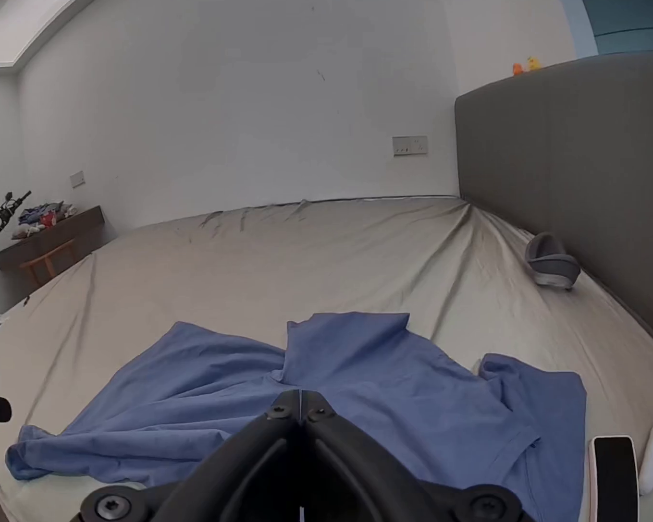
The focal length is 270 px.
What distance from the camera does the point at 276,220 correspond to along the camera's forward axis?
111.0cm

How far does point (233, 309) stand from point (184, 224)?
1020 millimetres

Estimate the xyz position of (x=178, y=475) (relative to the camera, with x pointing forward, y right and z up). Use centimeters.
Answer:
(17.9, -13.7, -20.4)

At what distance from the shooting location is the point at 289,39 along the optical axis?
107.4 cm

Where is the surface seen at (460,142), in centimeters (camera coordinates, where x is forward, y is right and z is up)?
(115.9, 65.6, 57.9)

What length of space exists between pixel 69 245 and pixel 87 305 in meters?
1.16

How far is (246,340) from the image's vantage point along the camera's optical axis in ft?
1.31

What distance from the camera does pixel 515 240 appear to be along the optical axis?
687 mm

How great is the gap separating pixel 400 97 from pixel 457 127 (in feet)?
1.02

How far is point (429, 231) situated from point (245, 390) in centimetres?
70.7

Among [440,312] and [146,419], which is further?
[440,312]

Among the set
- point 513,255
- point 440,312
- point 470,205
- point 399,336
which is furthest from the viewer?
point 470,205

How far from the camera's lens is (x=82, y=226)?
1324 millimetres

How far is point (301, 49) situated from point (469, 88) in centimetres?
82.3

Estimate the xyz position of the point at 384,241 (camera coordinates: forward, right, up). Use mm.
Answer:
(768, 166, 57)

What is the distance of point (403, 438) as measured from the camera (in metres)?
0.23

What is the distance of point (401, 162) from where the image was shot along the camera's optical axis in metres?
1.30

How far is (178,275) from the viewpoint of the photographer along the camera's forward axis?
0.70m

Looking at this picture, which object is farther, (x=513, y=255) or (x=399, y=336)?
(x=513, y=255)

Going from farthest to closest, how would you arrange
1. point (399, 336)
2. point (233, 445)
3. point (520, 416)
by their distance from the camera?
1. point (399, 336)
2. point (520, 416)
3. point (233, 445)

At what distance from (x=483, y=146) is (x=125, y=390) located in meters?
1.30

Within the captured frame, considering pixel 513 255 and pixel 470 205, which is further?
pixel 470 205

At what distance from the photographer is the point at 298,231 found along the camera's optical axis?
94.8 centimetres
